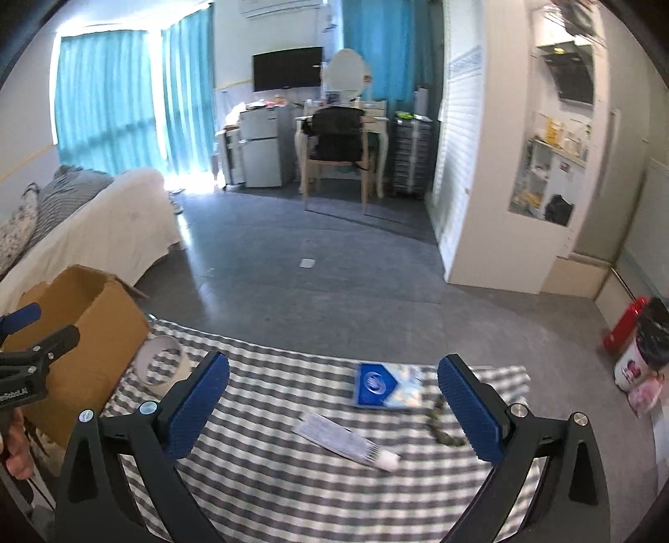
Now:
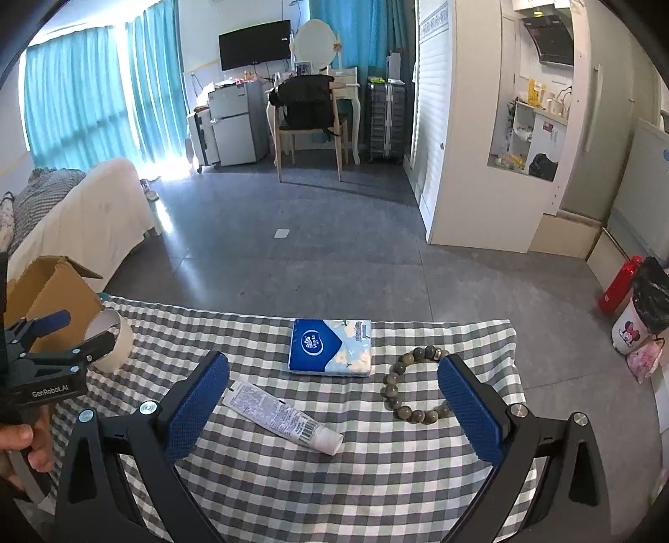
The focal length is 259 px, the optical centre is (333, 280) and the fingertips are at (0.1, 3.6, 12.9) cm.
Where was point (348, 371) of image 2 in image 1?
[402, 406]
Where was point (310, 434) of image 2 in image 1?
[373, 455]
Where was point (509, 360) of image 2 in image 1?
[523, 399]
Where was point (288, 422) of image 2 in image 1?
[354, 446]
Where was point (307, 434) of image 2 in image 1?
[371, 455]
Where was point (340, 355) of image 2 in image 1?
[397, 393]
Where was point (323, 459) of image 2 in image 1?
[382, 475]
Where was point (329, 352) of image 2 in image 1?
[389, 391]
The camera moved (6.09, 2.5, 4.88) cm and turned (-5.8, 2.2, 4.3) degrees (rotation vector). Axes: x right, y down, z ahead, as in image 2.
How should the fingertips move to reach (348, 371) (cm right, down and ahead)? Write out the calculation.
Same point in image 1: (402, 406)
Lens distortion: too large to triangulate
Estimated depth ≈ 21.3 cm
Right of the camera ≈ 1.3 cm
Down from the camera ≈ 7.8 cm
From the fingertips = (right, down, depth) − fingertips = (1.3, 7.8, 21.3) − (0.1, 3.6, 12.9) = (1.2, 4.2, 8.4) cm
If I closed now, would that point be between the fingertips? no
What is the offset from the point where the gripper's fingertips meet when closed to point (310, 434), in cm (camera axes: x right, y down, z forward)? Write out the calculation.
Same point in image 1: (373, 455)
Lens distortion: too large to triangulate
Estimated depth ≈ 17.6 cm
Right of the camera ≈ -1.8 cm
Down from the camera ≈ 12.1 cm
From the fingertips = (right, down, depth) − fingertips = (-1.8, 12.1, 17.6) − (0.1, 3.6, 12.9) = (-1.9, 8.5, 4.7) cm
If I closed now, would that point be between the fingertips? no
